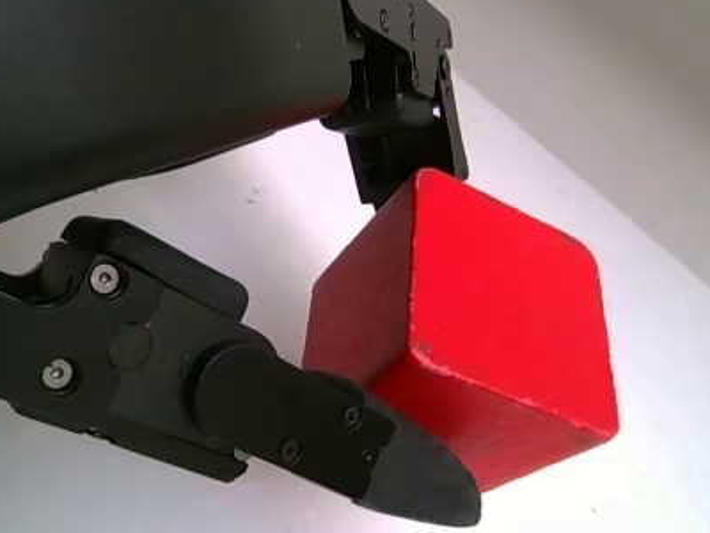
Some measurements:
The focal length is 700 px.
Query: What is the distance between the camera and the point at (31, 526) in mm? No need to be exact. Leave out the unit.
Result: 144
Query: Now find how far the point at (551, 482) is from the point at (575, 482). [mm] No need to be exact. Leave out the unit.
Result: 14
Query: Does the point at (520, 80) appear closer to the camera than the point at (551, 482) in this picture?
Result: No
Query: Is the point at (575, 482) nearer to the point the photo was taken from than the point at (693, 31)?
Result: Yes
Query: Any idea how far the point at (693, 31) is from the point at (31, 526) in mm? No need to be exact. Leave out the unit.
Result: 445
